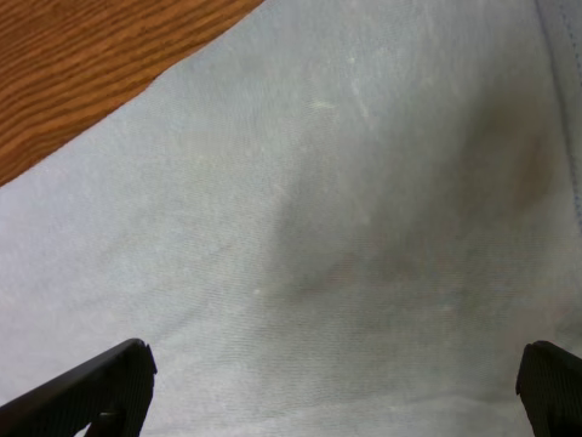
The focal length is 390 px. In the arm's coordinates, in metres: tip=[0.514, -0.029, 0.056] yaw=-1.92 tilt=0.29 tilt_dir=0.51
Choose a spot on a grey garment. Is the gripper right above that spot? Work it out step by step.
Grey garment: pixel (361, 208)
Going straight down, the gripper lands at: (370, 272)
Gap right in the image ≈ -0.004 m
Gap up in the image ≈ 0.025 m
Image right, in the arm's axes = (cos(yaw), sin(yaw)) = (cos(-1.92), sin(-1.92)) = (-0.342, -0.940)
Image up, in the arm's axes = (-sin(yaw), cos(yaw)) = (0.940, -0.342)
Move = gap right * image right + gap up * image up = -0.004 * (-0.342, -0.940) + 0.025 * (0.940, -0.342) = (0.025, -0.005) m
Goal = tip + move = (0.514, -0.029) + (0.025, -0.005) = (0.539, -0.034) m
Distance to move = sqrt(0.025^2 + (-0.005)^2) = 0.025 m
Lined up (within 0.02 m)? 0.025 >= 0.02, so no
